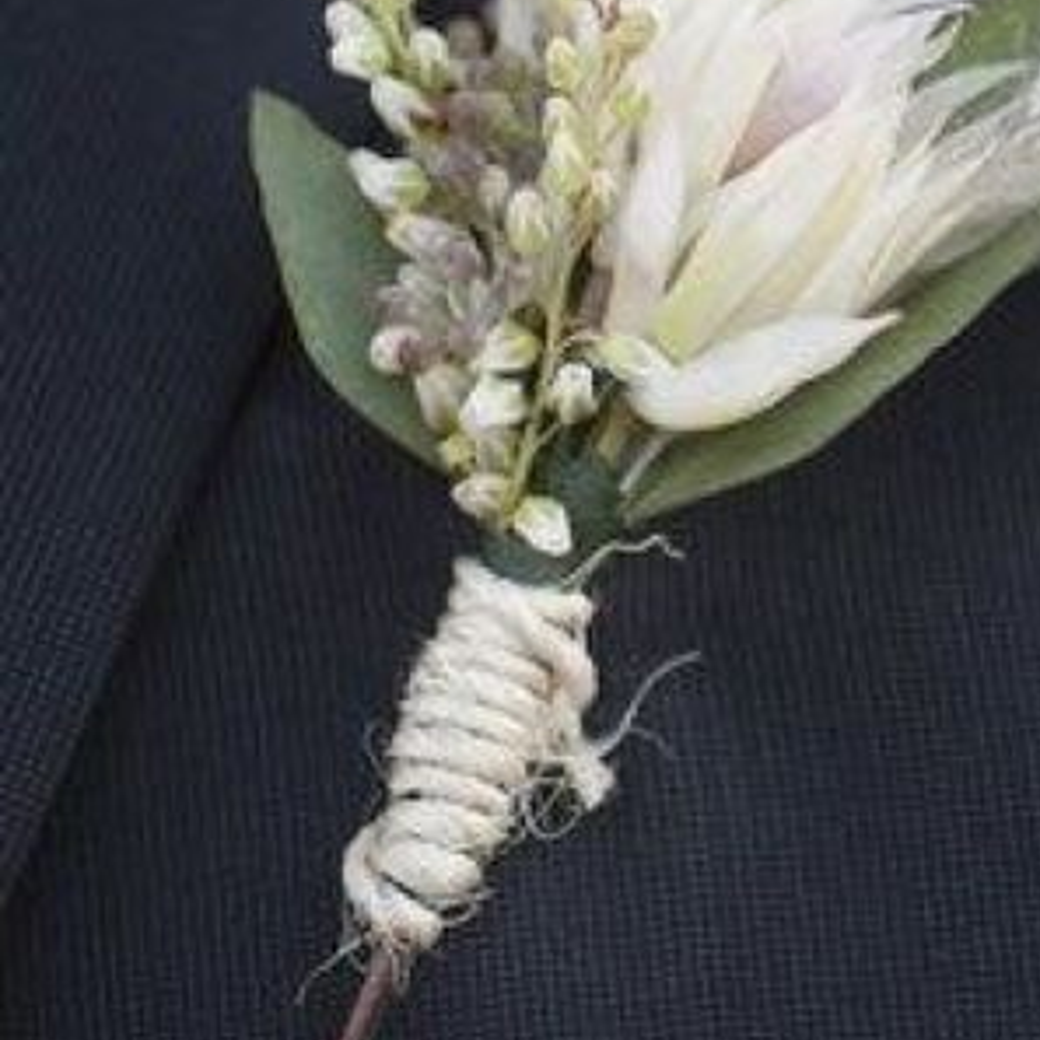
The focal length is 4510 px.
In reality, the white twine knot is 1.6 centimetres wide.
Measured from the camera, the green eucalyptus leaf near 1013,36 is 35.5 centimetres away.
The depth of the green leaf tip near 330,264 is 35.4 centimetres.
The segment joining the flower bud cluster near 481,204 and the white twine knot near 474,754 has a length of 4.2 centimetres.
